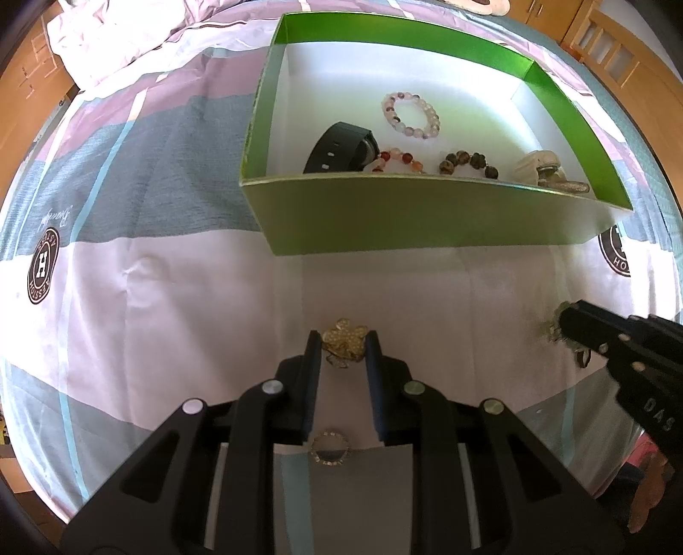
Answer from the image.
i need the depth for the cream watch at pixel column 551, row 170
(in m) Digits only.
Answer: 0.149
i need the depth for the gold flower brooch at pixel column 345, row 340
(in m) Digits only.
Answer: 0.120
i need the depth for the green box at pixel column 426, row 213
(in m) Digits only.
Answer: 0.113
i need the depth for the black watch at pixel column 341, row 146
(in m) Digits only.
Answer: 0.114
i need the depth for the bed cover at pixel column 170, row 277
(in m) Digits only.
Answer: 0.141
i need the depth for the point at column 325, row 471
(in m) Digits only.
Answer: 0.114
